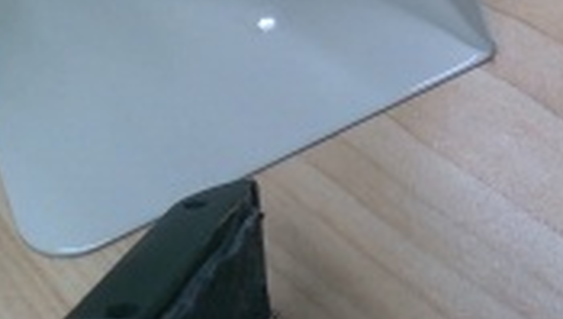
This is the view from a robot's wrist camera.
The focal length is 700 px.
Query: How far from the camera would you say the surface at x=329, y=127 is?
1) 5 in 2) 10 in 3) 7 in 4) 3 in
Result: 1
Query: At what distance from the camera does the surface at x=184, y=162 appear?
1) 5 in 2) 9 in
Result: 1
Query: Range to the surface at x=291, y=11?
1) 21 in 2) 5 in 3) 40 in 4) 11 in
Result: 2
